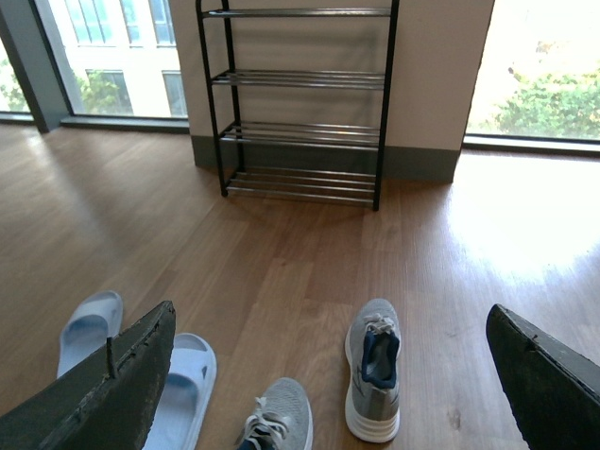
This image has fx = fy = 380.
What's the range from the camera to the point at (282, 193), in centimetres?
120.0 cm.
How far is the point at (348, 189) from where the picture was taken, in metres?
1.206 m.
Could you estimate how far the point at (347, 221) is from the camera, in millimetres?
1085 mm.
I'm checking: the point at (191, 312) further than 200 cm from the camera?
No.
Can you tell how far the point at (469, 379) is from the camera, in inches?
25.7 in.
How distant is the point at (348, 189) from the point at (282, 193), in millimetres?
211 mm.
